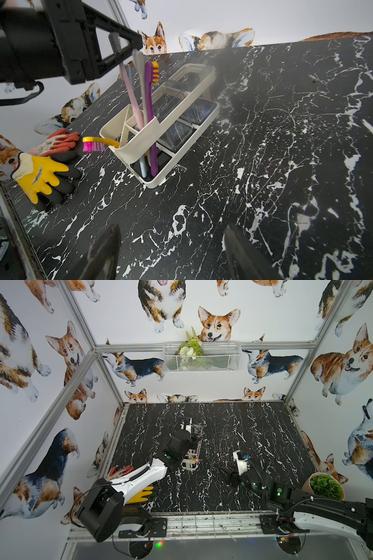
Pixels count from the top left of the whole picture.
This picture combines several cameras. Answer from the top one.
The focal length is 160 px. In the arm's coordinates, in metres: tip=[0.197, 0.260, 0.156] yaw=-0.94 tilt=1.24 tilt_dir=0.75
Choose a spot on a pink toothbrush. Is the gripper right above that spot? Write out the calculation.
Pink toothbrush: at (130, 92)
Going straight down, the gripper lands at: (212, 267)
Offset right in the image ≈ -0.059 m
Offset up in the image ≈ 0.165 m
Image right, in the arm's axes = (cos(yaw), sin(yaw)) = (cos(-0.94), sin(-0.94)) = (0.590, -0.808)
Image up, in the arm's axes = (-sin(yaw), cos(yaw)) = (0.808, 0.590)
Move = offset right * image right + offset up * image up = -0.059 * (0.590, -0.808) + 0.165 * (0.808, 0.590) = (0.099, 0.145) m
Target = tip + move = (0.197, 0.260) + (0.099, 0.145) = (0.296, 0.405) m
Length of the move = sqrt(0.099^2 + 0.145^2) = 0.176 m
Lined up (within 0.02 m)? 0.176 >= 0.02, so no
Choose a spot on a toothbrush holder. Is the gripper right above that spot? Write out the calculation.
Toothbrush holder: at (138, 143)
Going straight down, the gripper lands at: (212, 267)
Offset right in the image ≈ -0.068 m
Offset up in the image ≈ 0.126 m
Image right, in the arm's axes = (cos(yaw), sin(yaw)) = (cos(-0.94), sin(-0.94)) = (0.590, -0.808)
Image up, in the arm's axes = (-sin(yaw), cos(yaw)) = (0.808, 0.590)
Move = offset right * image right + offset up * image up = -0.068 * (0.590, -0.808) + 0.126 * (0.808, 0.590) = (0.062, 0.129) m
Target = tip + move = (0.197, 0.260) + (0.062, 0.129) = (0.259, 0.389) m
Length of the move = sqrt(0.062^2 + 0.129^2) = 0.143 m
Lined up (within 0.02 m)? 0.143 >= 0.02, so no
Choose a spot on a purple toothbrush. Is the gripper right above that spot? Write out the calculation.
Purple toothbrush: at (149, 108)
Going straight down, the gripper lands at: (212, 267)
Offset right in the image ≈ -0.041 m
Offset up in the image ≈ 0.154 m
Image right, in the arm's axes = (cos(yaw), sin(yaw)) = (cos(-0.94), sin(-0.94)) = (0.590, -0.808)
Image up, in the arm's axes = (-sin(yaw), cos(yaw)) = (0.808, 0.590)
Move = offset right * image right + offset up * image up = -0.041 * (0.590, -0.808) + 0.154 * (0.808, 0.590) = (0.100, 0.124) m
Target = tip + move = (0.197, 0.260) + (0.100, 0.124) = (0.297, 0.384) m
Length of the move = sqrt(0.100^2 + 0.124^2) = 0.159 m
Lined up (within 0.02 m)? 0.159 >= 0.02, so no
